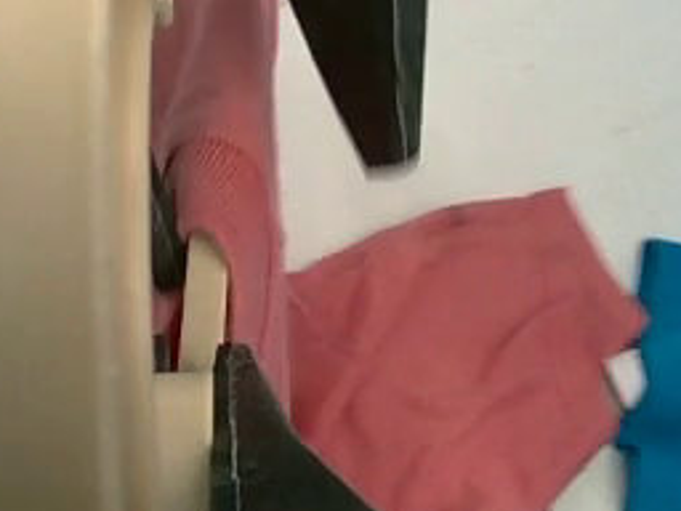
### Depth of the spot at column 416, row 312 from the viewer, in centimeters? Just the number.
54.7

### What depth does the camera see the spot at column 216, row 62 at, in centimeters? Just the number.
18.6

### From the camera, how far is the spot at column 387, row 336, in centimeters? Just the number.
54.4

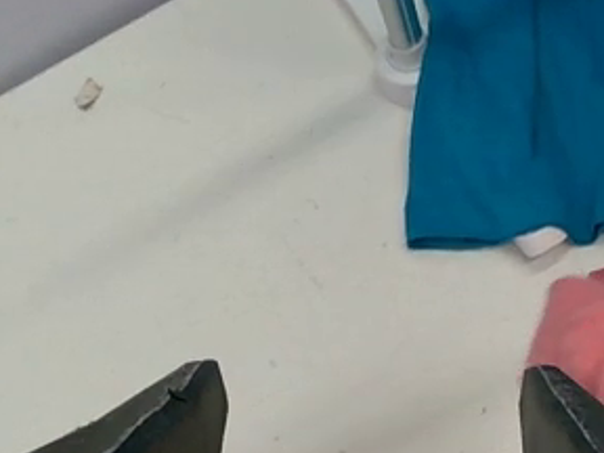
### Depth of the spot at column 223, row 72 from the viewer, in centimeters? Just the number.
69.9

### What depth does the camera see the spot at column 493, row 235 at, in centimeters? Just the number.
53.9

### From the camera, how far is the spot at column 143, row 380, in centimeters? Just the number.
59.9

